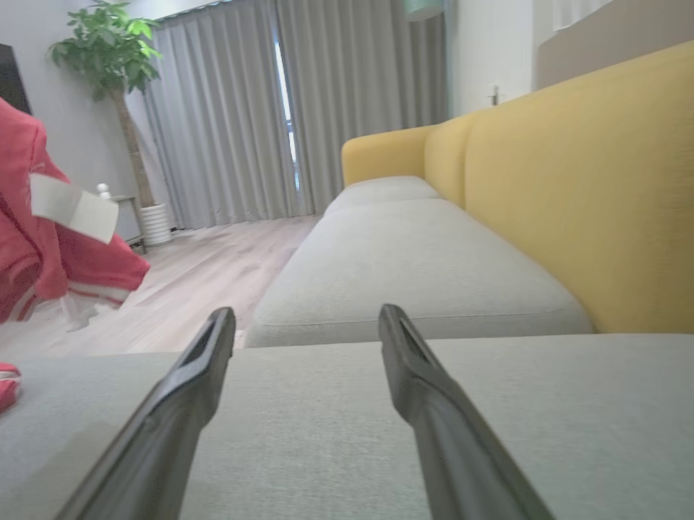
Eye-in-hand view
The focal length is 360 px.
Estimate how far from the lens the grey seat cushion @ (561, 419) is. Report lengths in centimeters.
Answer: Close to 27.7 centimeters.
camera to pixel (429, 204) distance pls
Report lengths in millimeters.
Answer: Somewhere near 1403 millimeters.
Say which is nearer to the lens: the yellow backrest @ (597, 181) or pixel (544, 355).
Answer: Pixel (544, 355) is nearer the lens.
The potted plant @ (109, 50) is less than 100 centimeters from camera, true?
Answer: No
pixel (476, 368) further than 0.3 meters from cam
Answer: Yes
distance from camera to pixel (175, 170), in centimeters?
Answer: The camera is 369.5 centimeters from pixel (175, 170).
